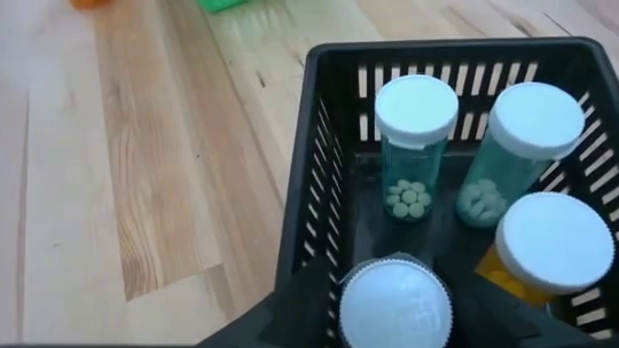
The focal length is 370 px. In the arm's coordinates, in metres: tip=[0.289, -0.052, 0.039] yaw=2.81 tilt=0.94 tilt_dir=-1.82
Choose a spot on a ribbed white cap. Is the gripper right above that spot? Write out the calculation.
Ribbed white cap: pixel (538, 116)
Going straight down, the gripper lands at: (383, 321)
Gap right in the picture ~ 0.055 m
Gap up in the picture ~ 0.046 m
Picture right, in the arm's axes = (cos(yaw), sin(yaw)) = (cos(2.81), sin(2.81)) = (-0.946, 0.326)
Picture up, in the arm's axes = (-sin(yaw), cos(yaw)) = (-0.326, -0.946)
Move = gap right * picture right + gap up * picture up = 0.055 * (-0.946, 0.326) + 0.046 * (-0.326, -0.946) = (-0.067, -0.026) m
Target = tip + move = (0.289, -0.052) + (-0.067, -0.026) = (0.222, -0.078) m
Length of the move = sqrt((-0.067)**2 + (-0.026)**2) = 0.072 m
Lined up (within 0.02 m)? 0.072 >= 0.02, so no
